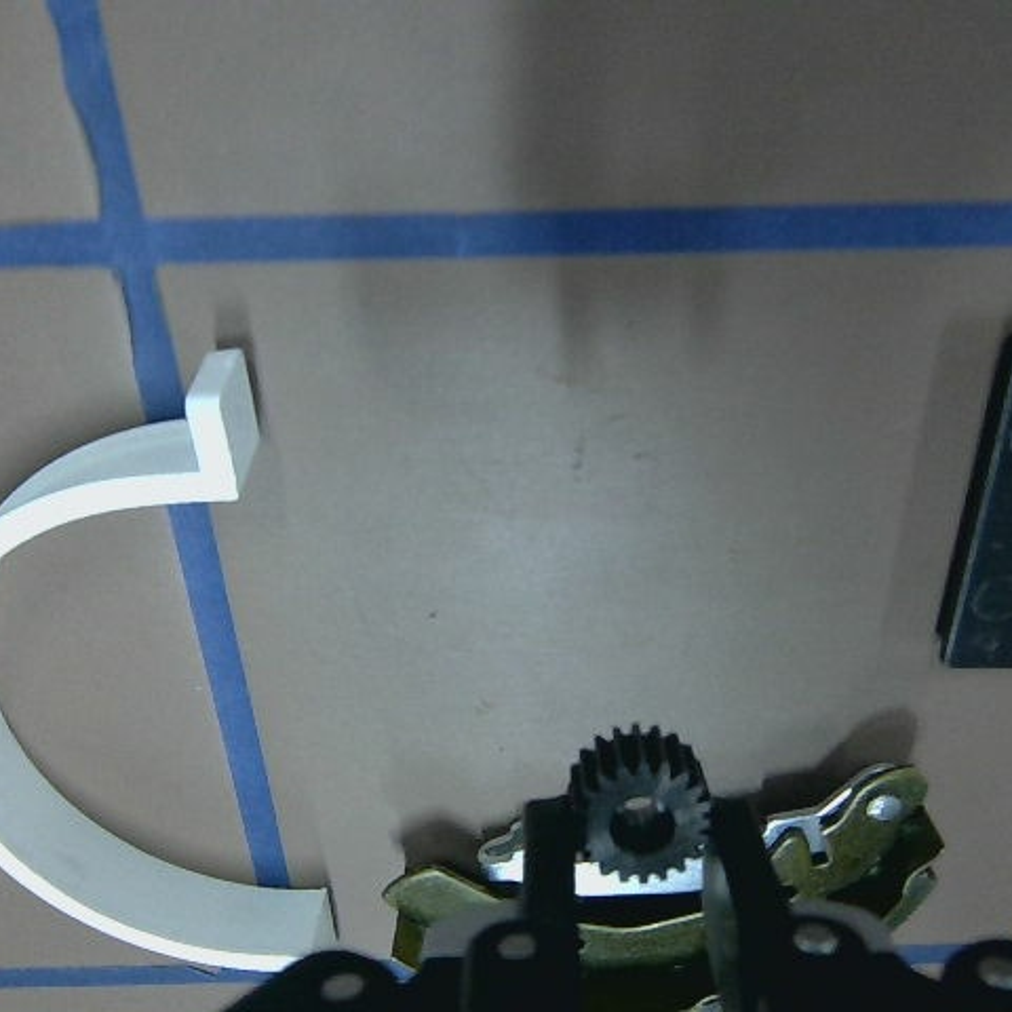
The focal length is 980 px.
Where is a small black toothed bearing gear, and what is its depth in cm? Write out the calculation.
Position in the image: (637, 785)
Edge pixels: (622, 732), (661, 875)
Size in the image = sqrt((661 - 622)^2 + (875 - 732)^2) = 148 px
Physical size ≈ 2.3 cm
Distance = focal length * physical size / size in the image = 980 * 2.3 / 148 = 15.2 cm
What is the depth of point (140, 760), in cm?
27.4
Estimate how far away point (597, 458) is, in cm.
23.3
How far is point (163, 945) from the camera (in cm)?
27.8
